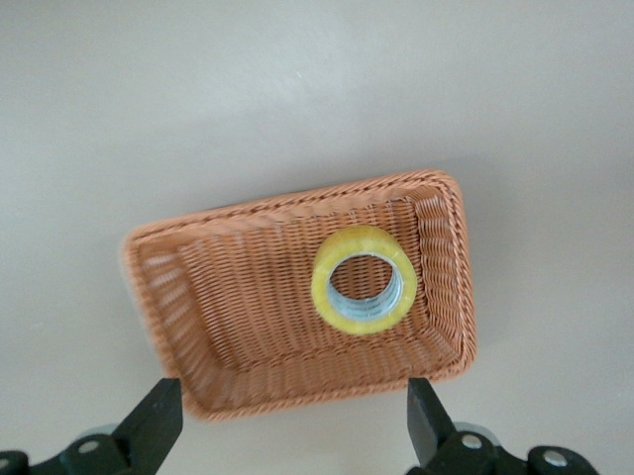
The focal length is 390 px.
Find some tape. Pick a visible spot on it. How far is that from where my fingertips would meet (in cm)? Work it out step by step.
Where the fingertips would meet: at (296, 386), depth ≈ 16.4 cm
Tape: at (379, 312), depth ≈ 42.3 cm
Ahead = object depth - fingertip depth = 42.3 - 16.4 = 25.9 cm
Right of the fingertips ≈ 7.6 cm
Down from the fingertips ≈ 1.5 cm
Straight-line distance = √(ahead² + right² + down²) = √(25.9² + 7.6² + 1.5²) = 27.0 cm
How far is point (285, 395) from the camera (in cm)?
44.6
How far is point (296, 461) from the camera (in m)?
0.539
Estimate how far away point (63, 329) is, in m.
0.469
